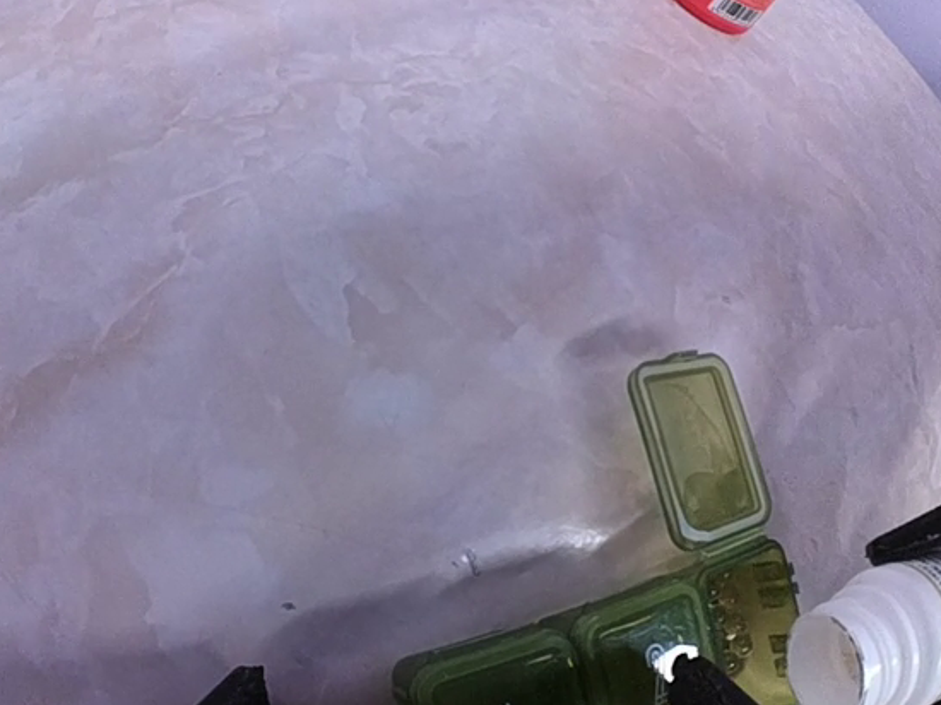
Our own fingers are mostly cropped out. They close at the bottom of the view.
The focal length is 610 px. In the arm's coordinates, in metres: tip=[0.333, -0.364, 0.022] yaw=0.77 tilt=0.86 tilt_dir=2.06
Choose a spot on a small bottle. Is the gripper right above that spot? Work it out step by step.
Small bottle: at (911, 628)
Where the gripper would land: (469, 696)
Gap right in the picture ≈ 0.074 m
Gap up in the picture ≈ 0.003 m
Picture right, in the arm's axes = (cos(yaw), sin(yaw)) = (cos(0.77), sin(0.77)) = (0.718, 0.696)
Picture up, in the arm's axes = (-sin(yaw), cos(yaw)) = (-0.696, 0.718)
Move = gap right × picture right + gap up × picture up = 0.074 × (0.718, 0.696) + 0.003 × (-0.696, 0.718) = (0.051, 0.054) m
New position = tip + move = (0.333, -0.364) + (0.051, 0.054) = (0.384, -0.310) m
Length of the move = √(0.051² + 0.054²) = 0.074 m
Lined up (within 0.02 m)? 0.074 ≥ 0.02, so no
